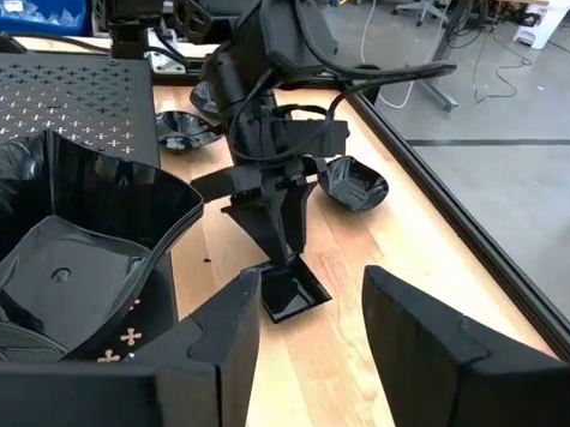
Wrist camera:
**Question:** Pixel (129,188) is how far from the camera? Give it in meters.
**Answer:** It's 0.167 m away.

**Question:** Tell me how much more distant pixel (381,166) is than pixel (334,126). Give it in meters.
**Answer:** About 0.210 m.

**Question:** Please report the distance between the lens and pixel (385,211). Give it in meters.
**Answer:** Roughly 0.482 m from the viewpoint.

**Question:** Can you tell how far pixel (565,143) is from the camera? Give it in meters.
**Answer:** About 2.900 m.

